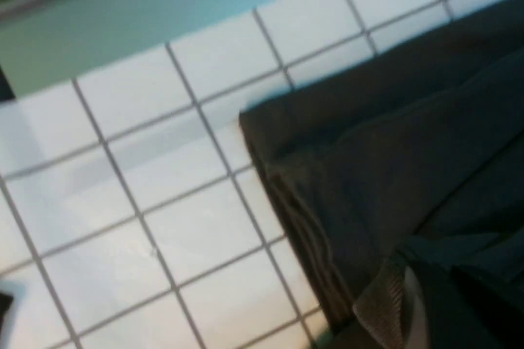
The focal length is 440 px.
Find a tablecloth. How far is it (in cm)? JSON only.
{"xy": [371, 149], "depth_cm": 21.6}
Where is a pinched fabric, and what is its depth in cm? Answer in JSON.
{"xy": [430, 160], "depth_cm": 22.1}
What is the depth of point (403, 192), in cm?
21.9
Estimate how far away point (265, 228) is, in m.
0.212
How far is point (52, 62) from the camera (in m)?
0.209
